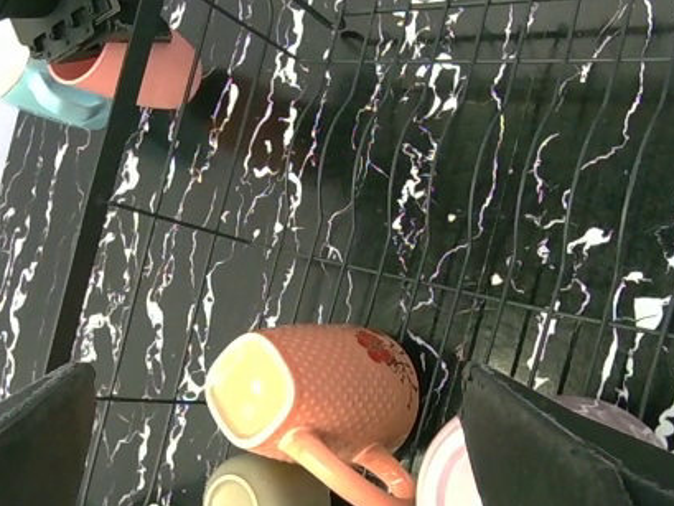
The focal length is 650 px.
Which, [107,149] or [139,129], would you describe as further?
[139,129]

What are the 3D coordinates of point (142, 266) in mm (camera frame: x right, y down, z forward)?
(-165, 11, 536)

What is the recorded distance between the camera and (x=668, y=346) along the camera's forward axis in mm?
325

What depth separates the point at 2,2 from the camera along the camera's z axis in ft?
1.166

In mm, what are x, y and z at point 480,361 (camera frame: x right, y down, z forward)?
(81, 62, 374)

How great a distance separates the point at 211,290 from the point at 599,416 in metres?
0.307

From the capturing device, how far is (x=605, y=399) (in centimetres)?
33.5

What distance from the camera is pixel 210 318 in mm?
496

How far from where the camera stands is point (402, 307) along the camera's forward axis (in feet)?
1.338

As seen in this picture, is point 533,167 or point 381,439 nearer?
point 381,439

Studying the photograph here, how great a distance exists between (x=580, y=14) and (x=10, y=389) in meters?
0.601

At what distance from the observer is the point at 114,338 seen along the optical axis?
0.554 m

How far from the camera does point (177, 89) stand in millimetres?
526

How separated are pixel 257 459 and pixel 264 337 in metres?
0.100

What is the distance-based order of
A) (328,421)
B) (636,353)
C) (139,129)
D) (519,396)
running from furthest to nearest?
(139,129) > (636,353) > (328,421) > (519,396)

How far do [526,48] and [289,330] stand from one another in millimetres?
224

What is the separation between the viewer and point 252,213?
0.493 metres

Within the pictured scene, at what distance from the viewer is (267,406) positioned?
293 mm

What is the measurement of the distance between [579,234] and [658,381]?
85 mm

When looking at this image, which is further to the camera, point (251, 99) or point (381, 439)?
point (251, 99)

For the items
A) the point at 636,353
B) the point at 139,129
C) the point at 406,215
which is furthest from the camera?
the point at 139,129

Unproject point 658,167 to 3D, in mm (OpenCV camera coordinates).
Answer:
(163, -43, 345)

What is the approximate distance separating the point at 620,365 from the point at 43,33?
1.286ft
